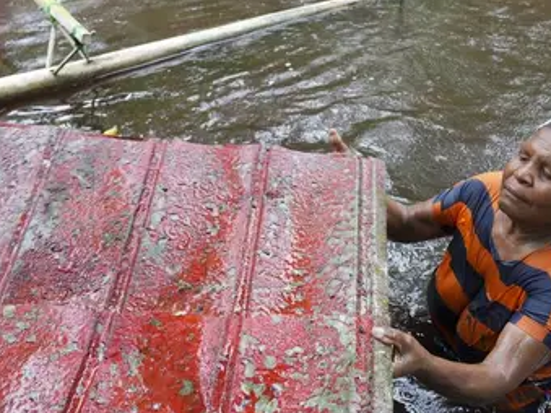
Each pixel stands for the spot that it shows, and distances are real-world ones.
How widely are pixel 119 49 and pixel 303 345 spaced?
4.88 metres

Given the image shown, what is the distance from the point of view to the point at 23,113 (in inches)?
200

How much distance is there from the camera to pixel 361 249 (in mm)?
1853

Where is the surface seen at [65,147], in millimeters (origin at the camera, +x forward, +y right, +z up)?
(2056, -657, 188)

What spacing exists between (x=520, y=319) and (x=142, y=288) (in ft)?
4.01

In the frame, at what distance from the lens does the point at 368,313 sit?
66.6 inches

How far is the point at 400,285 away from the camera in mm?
3610

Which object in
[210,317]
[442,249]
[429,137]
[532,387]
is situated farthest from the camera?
[429,137]

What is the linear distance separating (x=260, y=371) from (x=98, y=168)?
866 mm

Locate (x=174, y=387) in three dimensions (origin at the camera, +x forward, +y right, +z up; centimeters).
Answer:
(154, -24, -43)

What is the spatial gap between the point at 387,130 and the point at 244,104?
119cm

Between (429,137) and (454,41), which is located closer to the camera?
(429,137)

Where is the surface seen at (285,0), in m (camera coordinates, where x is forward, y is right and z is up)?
(7.00, 0.11, 2.29)

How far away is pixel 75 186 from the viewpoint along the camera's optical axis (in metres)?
1.97

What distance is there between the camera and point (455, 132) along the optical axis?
4920mm

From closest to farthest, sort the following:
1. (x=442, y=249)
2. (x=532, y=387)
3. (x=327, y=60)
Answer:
(x=532, y=387), (x=442, y=249), (x=327, y=60)

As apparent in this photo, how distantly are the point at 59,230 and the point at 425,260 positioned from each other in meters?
2.47

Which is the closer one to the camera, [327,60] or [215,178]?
[215,178]

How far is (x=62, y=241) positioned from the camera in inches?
71.7

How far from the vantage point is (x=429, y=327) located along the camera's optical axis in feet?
10.5

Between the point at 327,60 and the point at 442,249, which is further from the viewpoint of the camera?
the point at 327,60

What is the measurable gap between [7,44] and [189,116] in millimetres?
2212

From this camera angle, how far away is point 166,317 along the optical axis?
1.67 metres
